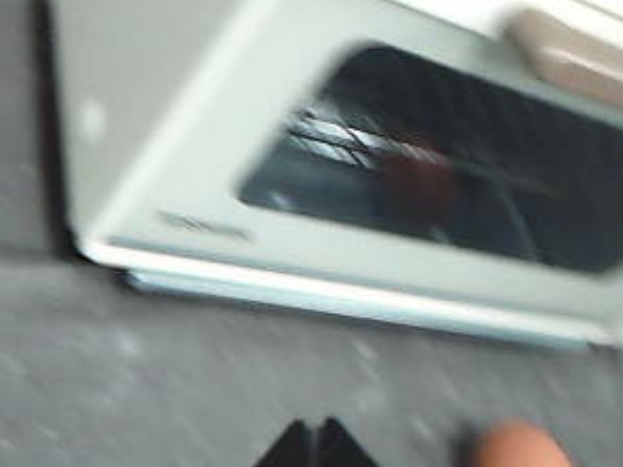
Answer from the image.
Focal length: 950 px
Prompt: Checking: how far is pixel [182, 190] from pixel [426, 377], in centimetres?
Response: 18.1 cm

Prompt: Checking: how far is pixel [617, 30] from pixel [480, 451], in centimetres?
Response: 20.3 cm

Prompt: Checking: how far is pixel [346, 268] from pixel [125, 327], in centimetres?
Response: 9.6 cm

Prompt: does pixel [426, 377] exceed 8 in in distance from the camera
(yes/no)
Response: yes

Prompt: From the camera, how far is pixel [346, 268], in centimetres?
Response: 40.9 cm

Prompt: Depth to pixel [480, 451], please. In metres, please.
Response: 0.433 m

